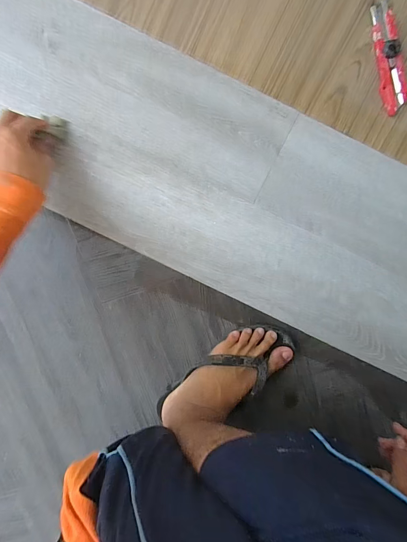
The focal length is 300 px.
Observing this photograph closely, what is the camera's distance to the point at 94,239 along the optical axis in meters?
0.489

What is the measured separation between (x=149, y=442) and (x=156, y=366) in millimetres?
182

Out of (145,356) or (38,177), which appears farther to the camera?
(145,356)

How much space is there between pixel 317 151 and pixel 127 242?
333mm

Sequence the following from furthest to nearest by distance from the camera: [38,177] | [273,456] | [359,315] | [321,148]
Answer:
[359,315] → [321,148] → [38,177] → [273,456]

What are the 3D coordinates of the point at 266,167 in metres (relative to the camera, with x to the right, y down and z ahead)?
(0.098, -0.163, 0.461)

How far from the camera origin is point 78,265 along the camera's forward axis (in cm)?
49.9

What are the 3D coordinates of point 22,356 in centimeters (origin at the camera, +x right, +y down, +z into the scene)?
(-33.0, 15.5, 53.4)

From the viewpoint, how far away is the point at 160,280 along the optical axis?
49.9 cm

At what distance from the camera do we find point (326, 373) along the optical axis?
527 millimetres

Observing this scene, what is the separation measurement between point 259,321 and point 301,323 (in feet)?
0.233

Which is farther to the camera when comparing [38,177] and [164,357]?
[164,357]

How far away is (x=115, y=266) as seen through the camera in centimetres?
49.6

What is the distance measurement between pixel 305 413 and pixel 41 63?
723 millimetres

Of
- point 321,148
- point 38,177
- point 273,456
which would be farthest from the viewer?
point 321,148

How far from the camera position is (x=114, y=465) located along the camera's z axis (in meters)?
0.340

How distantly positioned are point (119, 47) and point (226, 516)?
1.854 feet

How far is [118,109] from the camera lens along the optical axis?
449 mm

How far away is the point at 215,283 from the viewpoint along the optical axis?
1.634 feet

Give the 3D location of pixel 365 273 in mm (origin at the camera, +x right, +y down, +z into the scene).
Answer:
(264, 4, 492)

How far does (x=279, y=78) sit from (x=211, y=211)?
8.74 inches

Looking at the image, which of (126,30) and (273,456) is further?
(126,30)

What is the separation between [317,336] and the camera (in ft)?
1.680
